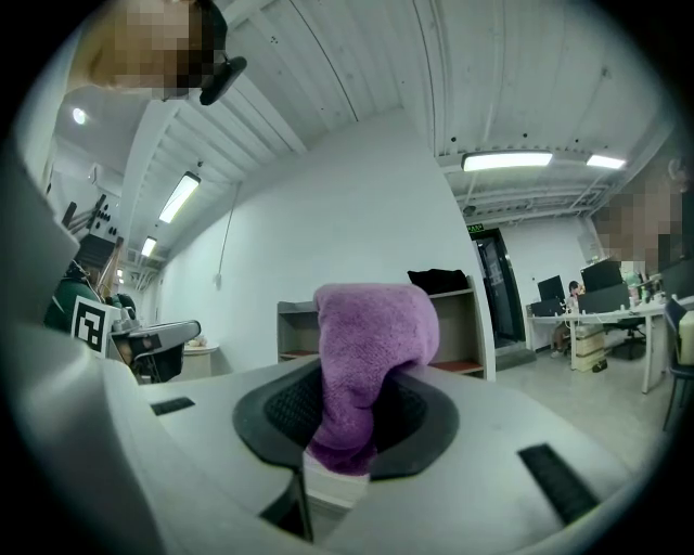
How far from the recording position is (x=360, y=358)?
0.073m

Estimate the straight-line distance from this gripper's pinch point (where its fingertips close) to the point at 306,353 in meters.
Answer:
0.771

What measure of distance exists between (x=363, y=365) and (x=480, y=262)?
4.391 meters

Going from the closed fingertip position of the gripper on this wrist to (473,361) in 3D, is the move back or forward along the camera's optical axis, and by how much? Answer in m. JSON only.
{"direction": "forward", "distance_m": 0.388}

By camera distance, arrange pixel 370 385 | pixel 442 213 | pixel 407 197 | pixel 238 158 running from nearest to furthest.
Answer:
pixel 370 385 → pixel 442 213 → pixel 407 197 → pixel 238 158

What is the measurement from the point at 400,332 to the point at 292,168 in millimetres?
1712

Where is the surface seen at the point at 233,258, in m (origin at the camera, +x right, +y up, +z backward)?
(-1.054, 0.127, -1.346)

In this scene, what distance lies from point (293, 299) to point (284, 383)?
943mm

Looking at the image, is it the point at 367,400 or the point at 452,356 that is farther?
the point at 452,356

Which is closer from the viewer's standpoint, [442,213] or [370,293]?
[370,293]

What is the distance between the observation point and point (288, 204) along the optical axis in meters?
1.205

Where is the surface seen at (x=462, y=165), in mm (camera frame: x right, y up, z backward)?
(1141, 1053, -1232)

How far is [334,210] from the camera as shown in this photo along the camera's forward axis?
39.30 inches

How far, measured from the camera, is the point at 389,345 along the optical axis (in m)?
0.073

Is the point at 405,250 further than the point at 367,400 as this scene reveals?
Yes

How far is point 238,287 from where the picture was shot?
121.0 cm

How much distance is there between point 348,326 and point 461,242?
2.667 ft

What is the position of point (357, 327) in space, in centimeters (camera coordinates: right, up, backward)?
(0.6, -2.8, -8.0)

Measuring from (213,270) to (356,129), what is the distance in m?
1.996

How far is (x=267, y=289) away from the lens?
1061 mm

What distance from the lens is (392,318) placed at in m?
0.080

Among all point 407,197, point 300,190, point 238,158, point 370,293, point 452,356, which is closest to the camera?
point 370,293

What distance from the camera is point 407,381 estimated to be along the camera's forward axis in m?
0.066

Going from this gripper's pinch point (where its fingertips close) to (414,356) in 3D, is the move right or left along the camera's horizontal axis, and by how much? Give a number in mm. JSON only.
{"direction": "right", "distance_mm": 43}

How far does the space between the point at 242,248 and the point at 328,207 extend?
0.895 metres

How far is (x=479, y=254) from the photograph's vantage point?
10.490 ft

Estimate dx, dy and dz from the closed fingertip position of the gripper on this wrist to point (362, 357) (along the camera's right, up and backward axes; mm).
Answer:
(15, 12, 34)
